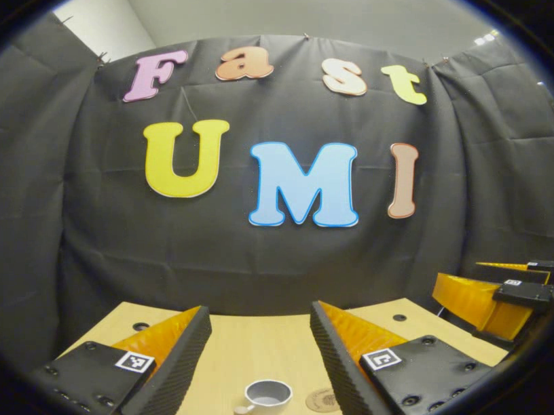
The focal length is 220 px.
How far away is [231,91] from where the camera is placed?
2.377ft

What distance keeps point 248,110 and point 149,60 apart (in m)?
0.642

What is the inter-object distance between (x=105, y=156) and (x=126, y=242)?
42.8cm

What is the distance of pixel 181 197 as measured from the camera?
0.725 meters

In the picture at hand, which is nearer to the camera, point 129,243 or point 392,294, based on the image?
point 129,243

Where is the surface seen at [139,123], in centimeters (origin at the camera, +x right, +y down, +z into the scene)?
(-55.1, -39.6, 69.5)

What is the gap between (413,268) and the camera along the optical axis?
2.592 feet

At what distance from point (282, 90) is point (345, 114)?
10.58 inches

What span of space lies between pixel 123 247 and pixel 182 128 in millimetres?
589

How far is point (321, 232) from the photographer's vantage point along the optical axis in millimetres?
758

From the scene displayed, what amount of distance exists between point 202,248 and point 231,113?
57.8cm

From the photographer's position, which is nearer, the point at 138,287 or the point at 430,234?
the point at 138,287

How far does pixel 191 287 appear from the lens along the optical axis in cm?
72.4

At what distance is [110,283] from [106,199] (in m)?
0.430

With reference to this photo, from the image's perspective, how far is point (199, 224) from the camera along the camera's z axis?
28.84 inches

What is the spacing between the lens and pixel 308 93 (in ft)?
2.448

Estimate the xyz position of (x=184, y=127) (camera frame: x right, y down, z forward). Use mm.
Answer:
(-342, -345, 715)

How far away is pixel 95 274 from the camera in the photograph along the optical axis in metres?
0.680

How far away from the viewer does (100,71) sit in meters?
0.647

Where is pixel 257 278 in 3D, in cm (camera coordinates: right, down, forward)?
(-6.6, 29.1, 74.4)
